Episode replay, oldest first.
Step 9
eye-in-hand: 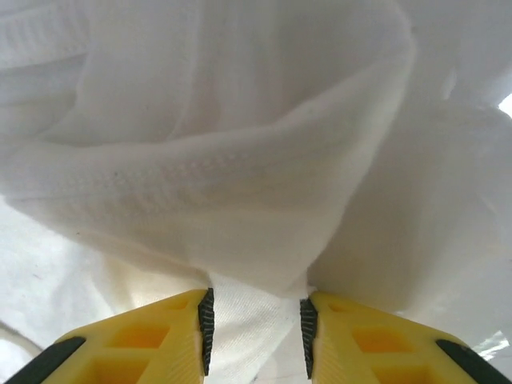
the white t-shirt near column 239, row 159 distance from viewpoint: 7.6 centimeters
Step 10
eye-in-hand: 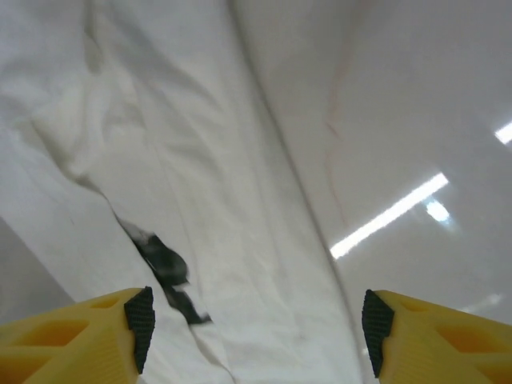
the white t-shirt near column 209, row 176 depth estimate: 19.5 centimeters
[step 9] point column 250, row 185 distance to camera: 7.9 centimeters
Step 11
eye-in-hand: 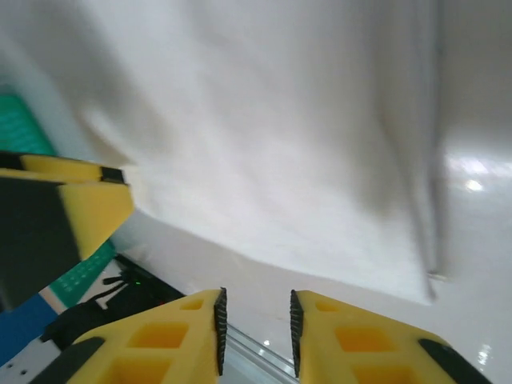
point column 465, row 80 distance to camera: 8.9 centimeters
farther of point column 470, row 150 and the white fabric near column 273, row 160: The white fabric near column 273, row 160
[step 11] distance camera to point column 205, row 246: 27.9 centimeters
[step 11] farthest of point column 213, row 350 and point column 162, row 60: Point column 162, row 60
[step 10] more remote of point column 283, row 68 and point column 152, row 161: Point column 152, row 161
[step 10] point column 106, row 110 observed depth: 19.1 centimeters
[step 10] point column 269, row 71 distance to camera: 15.5 centimeters
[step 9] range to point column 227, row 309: 10.0 centimeters
